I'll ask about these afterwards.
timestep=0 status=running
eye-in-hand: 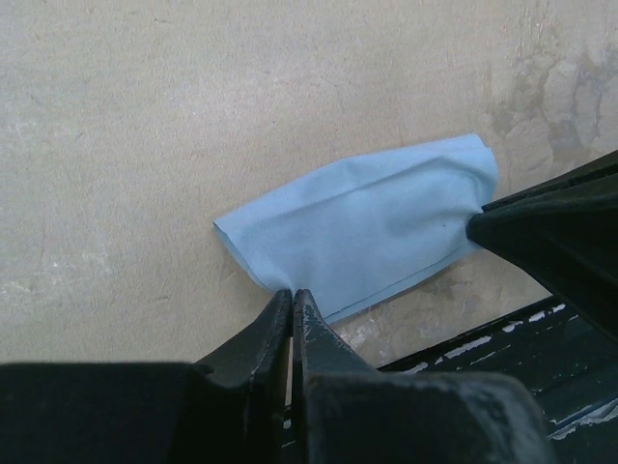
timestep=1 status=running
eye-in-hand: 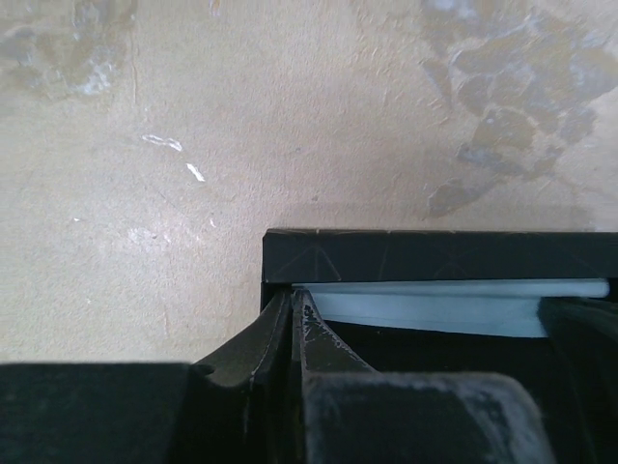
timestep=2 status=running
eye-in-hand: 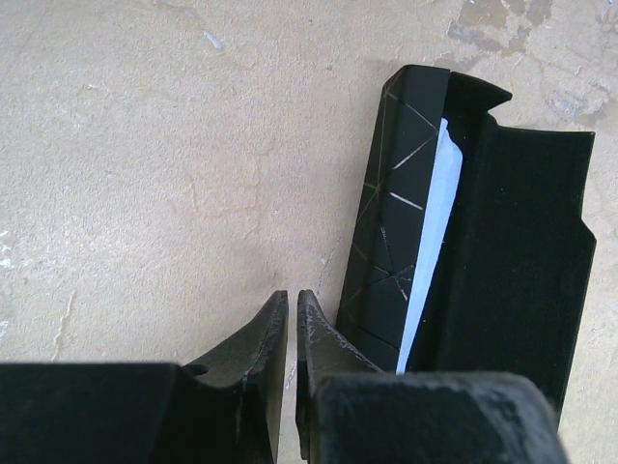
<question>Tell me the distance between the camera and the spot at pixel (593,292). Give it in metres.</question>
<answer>About 0.220 meters.</answer>
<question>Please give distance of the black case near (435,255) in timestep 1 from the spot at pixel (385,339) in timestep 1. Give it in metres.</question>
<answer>Best guess: 0.049 meters.</answer>
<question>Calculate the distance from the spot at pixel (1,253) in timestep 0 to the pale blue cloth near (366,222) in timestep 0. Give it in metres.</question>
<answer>About 0.149 meters apart.</answer>
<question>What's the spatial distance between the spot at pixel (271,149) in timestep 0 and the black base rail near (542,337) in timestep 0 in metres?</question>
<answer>Around 0.179 meters, point to point.</answer>
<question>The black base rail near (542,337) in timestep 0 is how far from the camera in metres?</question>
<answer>0.208 meters, roughly.</answer>
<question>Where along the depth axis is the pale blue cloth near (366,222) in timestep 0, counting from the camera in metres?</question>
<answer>Depth: 0.171 meters.</answer>
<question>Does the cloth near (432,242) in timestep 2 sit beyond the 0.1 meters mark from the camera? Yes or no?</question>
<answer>Yes.</answer>
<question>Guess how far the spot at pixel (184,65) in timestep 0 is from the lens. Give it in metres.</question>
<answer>Roughly 0.170 meters.</answer>
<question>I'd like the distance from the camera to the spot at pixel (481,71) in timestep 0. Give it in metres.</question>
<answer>The spot at pixel (481,71) in timestep 0 sits about 0.214 meters away.</answer>
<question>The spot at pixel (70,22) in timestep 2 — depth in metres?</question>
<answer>Close to 0.148 meters.</answer>
